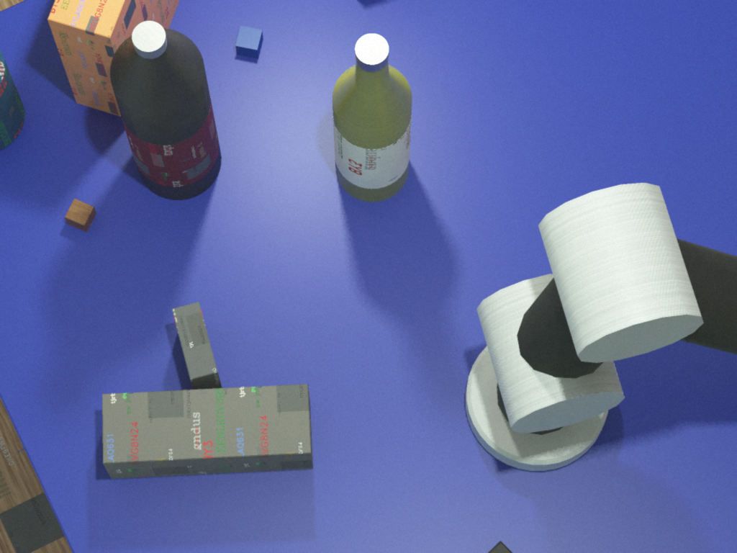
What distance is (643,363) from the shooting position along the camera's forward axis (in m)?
2.138

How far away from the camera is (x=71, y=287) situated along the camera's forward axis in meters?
2.164

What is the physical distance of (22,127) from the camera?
221.1 centimetres

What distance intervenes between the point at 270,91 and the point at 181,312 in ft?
0.931

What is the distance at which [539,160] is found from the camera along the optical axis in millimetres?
2205

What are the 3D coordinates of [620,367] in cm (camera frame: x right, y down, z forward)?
(25.2, 9.1, 213.7)

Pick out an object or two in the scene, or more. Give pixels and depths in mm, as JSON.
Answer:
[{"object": "bottle", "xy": [372, 124], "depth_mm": 2003}]

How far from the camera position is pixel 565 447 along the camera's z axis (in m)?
2.077

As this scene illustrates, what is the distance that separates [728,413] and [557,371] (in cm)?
31.4

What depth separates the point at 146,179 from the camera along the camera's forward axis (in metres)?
2.168

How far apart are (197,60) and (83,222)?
0.269 m

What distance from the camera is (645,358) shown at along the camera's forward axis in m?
2.140

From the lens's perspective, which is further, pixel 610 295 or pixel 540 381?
pixel 540 381

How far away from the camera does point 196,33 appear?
2.249 m

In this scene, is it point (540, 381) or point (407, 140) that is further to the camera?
point (407, 140)

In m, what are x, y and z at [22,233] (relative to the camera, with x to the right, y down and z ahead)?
(-0.353, -0.044, 2.182)

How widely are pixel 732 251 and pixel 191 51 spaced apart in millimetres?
599

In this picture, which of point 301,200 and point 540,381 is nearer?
point 540,381
